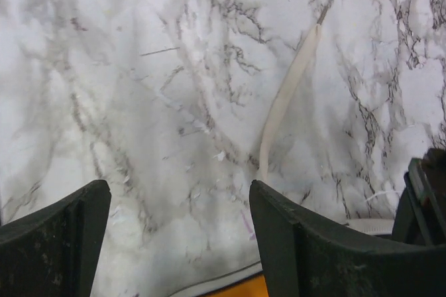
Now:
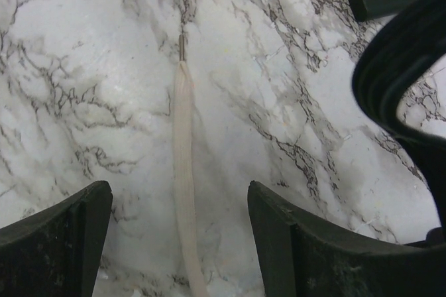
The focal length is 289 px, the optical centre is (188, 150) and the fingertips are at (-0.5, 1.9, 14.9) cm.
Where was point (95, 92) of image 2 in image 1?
[254, 12]
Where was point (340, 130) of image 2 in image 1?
[408, 118]
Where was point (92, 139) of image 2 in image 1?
[239, 42]
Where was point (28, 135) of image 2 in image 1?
[201, 20]
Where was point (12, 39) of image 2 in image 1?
out of view
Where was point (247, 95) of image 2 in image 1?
[353, 62]
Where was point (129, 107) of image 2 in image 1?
[272, 32]
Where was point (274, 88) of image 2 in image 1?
[375, 66]
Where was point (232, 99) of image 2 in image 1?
[342, 60]
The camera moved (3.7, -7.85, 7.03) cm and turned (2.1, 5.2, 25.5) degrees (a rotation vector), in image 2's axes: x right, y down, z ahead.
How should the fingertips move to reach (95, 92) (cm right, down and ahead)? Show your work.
Match in image 1: (254, 12)
Lens distortion: small
Without the rotation = (254, 12) rotated by (-2.1, -5.2, -25.5) degrees = (165, 17)
Disparity in y = 17 − 92 = -75 px
Pixels from centre = 17 − 150 = -133 px
Depth = (focal length × move down − pixels from centre × move ahead) / disparity = (289 × (-7.85) − (-133) × 7.03) / (-75) = (-2268.65 − (-934.99)) / (-75) = -1333.66 / (-75) = 17.8 cm
Right of the camera = (x − centre x) × depth / focal length = (95 − 188) × 17.8 / 289 = -5.7 cm
Down from the camera = (y − centre y) × depth / focal length = (92 − 150) × 17.8 / 289 = -3.6 cm
Offset = (right, down, depth) − fingertips = (-5.7, -3.6, 17.8) − (-0.5, 1.9, 14.9) = (-5.2, -5.5, 2.9) cm
Would closing now pinch that exact spot? no
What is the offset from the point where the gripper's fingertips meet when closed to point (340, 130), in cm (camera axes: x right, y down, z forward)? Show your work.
Match in image 1: (408, 118)
Lens distortion: small
Without the rotation = (408, 118) rotated by (-2.1, -5.2, -25.5) degrees = (338, 50)
Disparity in y = 50 − 130 = -80 px
Pixels from centre = 50 − 150 = -100 px
Depth = (focal length × move down − pixels from centre × move ahead) / disparity = (289 × (-7.85) − (-100) × 7.03) / (-80) = (-2268.65 − (-703)) / (-80) = -1565.65 / (-80) = 19.6 cm
Right of the camera = (x − centre x) × depth / focal length = (340 − 188) × 19.6 / 289 = 10.3 cm
Down from the camera = (y − centre y) × depth / focal length = (130 − 150) × 19.6 / 289 = -1.4 cm
Offset = (right, down, depth) − fingertips = (10.3, -1.4, 19.6) − (-0.5, 1.9, 14.9) = (10.8, -3.3, 4.7) cm
Would closing now pinch that exact spot? no
